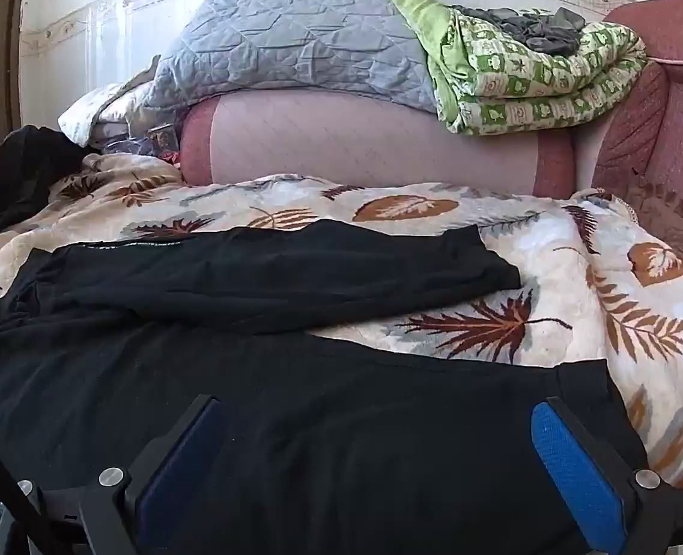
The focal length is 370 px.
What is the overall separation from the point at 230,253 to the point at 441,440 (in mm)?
255

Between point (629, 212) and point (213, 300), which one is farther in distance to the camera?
point (629, 212)

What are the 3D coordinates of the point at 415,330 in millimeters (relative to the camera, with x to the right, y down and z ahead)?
(55, 39, 266)

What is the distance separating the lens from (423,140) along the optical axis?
606 millimetres

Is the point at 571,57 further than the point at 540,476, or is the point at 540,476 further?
the point at 571,57

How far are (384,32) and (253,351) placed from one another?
59.0 centimetres

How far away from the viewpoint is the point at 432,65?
0.54m

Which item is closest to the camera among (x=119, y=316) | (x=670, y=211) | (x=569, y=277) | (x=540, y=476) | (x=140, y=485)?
(x=140, y=485)

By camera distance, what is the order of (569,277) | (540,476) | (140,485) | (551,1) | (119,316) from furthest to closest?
(551,1) > (569,277) > (119,316) > (540,476) > (140,485)

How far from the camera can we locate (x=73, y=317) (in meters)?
0.25

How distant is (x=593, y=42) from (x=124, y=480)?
0.78 meters

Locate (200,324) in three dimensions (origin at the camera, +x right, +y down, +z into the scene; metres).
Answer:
(-0.106, 0.034, 0.260)

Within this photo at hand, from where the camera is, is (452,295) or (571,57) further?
(571,57)

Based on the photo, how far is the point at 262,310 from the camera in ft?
0.85

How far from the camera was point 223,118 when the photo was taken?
0.65 meters

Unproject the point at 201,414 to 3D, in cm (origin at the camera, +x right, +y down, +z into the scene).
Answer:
(-4.2, 3.9, 9.8)

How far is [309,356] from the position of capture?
23.4 centimetres

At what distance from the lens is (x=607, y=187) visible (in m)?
0.58

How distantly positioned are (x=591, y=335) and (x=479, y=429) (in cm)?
12.3

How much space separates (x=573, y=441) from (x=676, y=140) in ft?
2.50

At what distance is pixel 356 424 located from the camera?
0.603 ft

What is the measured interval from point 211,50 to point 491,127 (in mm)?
538

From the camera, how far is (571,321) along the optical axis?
23.9 centimetres
